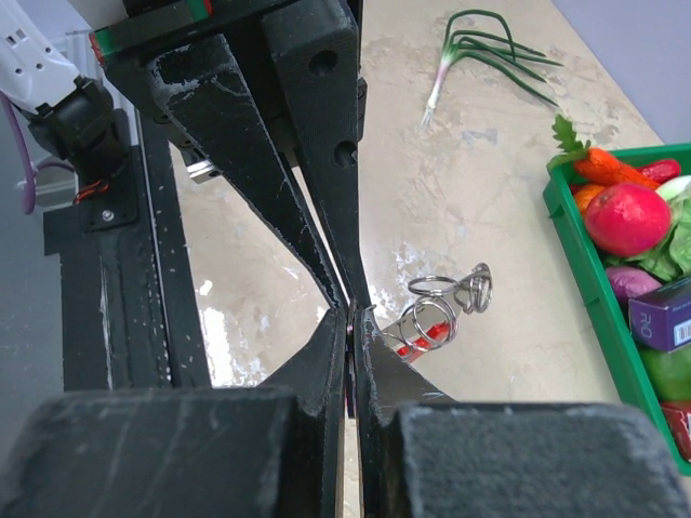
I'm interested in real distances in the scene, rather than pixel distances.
The spot at pixel (366, 42) and the spot at pixel (580, 109) are 360 millimetres apart.
Looking at the spot at pixel (580, 109) and the spot at pixel (449, 270), what sits nearer the lens is the spot at pixel (449, 270).
Between the spot at pixel (264, 408) and the spot at pixel (148, 27), the one that comes first in depth is the spot at pixel (264, 408).
From the viewpoint of this photo, the spot at pixel (74, 36) is 703 millimetres away.
